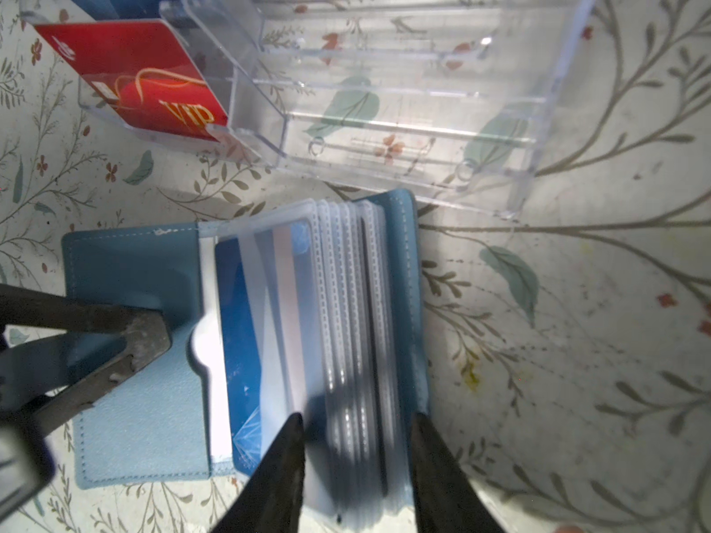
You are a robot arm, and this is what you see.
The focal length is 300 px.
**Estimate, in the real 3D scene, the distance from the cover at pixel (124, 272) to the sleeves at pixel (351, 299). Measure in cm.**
10.5

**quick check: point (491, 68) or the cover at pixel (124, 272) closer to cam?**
point (491, 68)

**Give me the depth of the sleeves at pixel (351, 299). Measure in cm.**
9.1

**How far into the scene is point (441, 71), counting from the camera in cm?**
10.7

